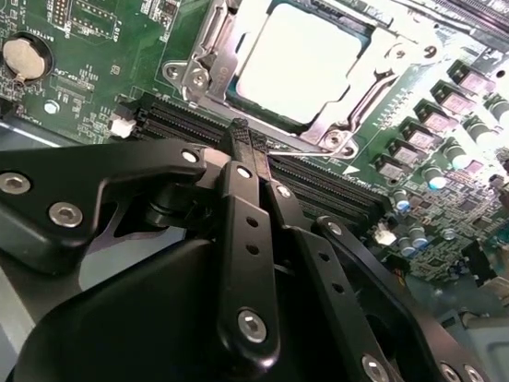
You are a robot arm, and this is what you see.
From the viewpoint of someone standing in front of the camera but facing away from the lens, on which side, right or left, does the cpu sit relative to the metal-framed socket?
right
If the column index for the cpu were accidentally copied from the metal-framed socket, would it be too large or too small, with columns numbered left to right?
too small
